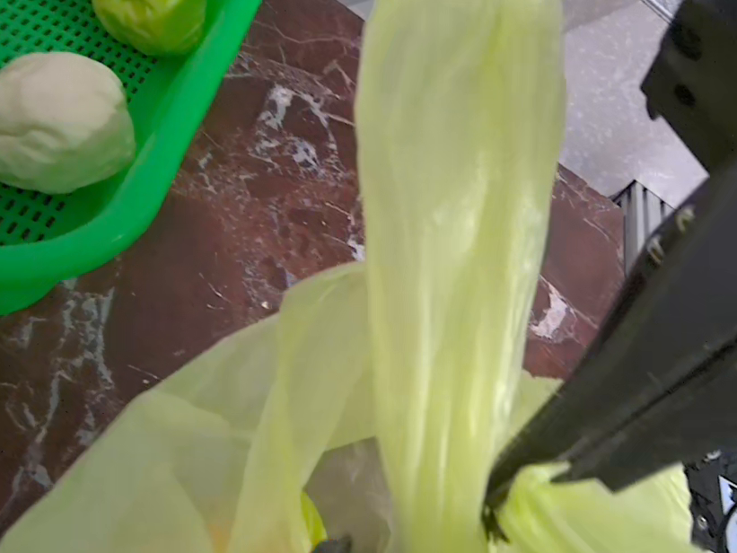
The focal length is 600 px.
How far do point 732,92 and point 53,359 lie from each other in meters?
0.33

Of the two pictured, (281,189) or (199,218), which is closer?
(199,218)

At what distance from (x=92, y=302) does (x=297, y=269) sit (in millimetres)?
123

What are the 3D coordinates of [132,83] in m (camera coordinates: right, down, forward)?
(-0.157, -0.127, 0.444)

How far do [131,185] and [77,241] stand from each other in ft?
0.13

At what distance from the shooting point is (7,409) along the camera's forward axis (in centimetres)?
32.1

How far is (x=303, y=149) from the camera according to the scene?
0.49 metres

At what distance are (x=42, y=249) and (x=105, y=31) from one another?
0.25 meters

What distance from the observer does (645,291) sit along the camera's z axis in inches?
3.75

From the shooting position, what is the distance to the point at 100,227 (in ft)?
0.90

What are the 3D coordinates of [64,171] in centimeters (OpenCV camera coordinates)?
(-15.3, -5.3, 34.4)

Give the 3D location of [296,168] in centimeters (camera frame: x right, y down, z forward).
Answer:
(-5.1, -8.0, 48.0)

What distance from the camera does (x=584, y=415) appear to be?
97 millimetres

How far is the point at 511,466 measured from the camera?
4.00 inches

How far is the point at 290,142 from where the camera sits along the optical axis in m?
0.49

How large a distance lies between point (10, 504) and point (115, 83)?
200mm

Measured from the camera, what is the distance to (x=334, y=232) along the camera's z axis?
0.46 meters

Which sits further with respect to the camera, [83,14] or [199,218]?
[83,14]

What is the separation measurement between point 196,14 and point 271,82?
9.2 centimetres

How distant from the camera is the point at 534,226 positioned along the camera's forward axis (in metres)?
0.10
